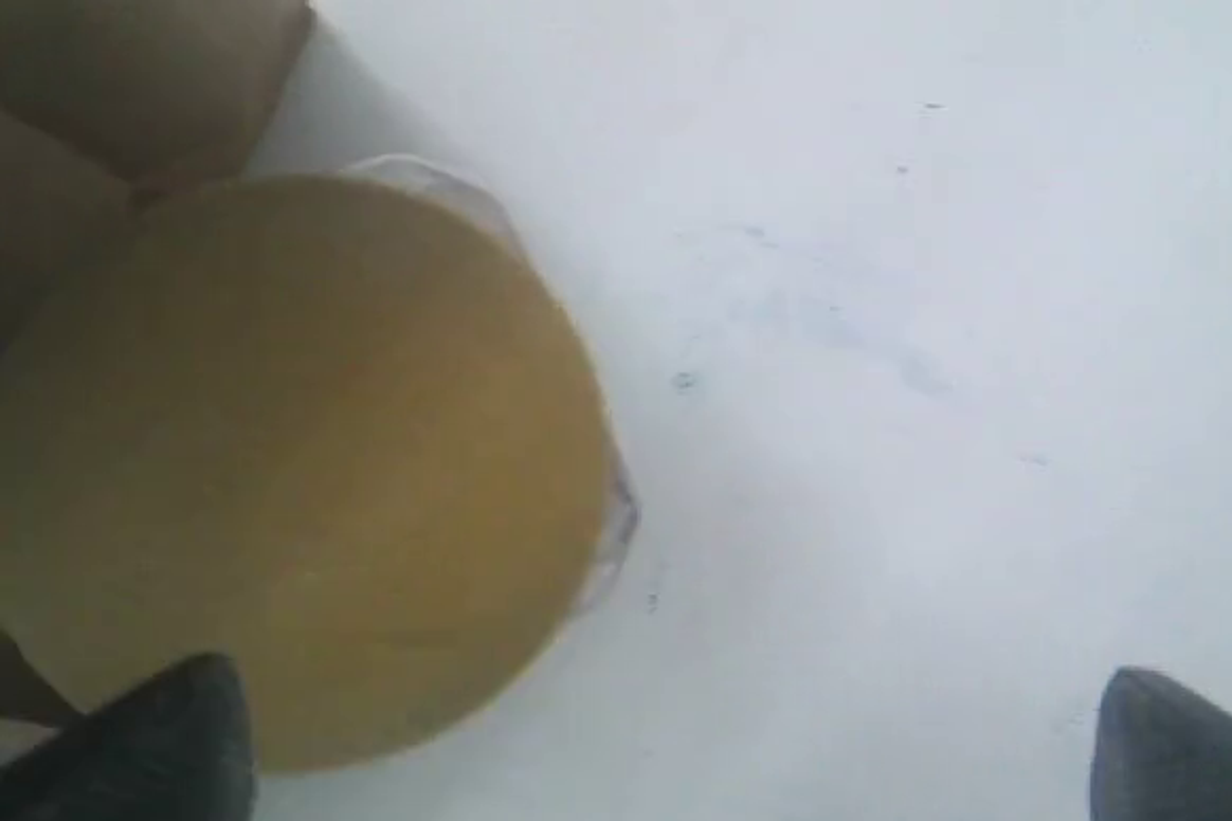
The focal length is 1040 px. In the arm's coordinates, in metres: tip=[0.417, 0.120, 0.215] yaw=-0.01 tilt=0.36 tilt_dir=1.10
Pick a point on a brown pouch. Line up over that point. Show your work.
Brown pouch: at (161, 89)
Spot straight below the gripper: (549, 541)
Error right in the picture ≈ -0.088 m
Error up in the picture ≈ 0.104 m
Picture right, in the arm's axes = (cos(yaw), sin(yaw)) = (cos(-0.01), sin(-0.01)) = (1.000, -0.010)
Picture up, in the arm's axes = (-sin(yaw), cos(yaw)) = (0.010, 1.000)
Move = error right × picture right + error up × picture up = -0.088 × (1.000, -0.010) + 0.104 × (0.010, 1.000) = (-0.087, 0.105) m
Goal = tip + move = (0.417, 0.120) + (-0.087, 0.105) = (0.330, 0.225) m
Distance to move = √((-0.087)² + 0.105²) = 0.136 m
Lined up before moving (within 0.02 m)? 0.136 ≥ 0.02, so no
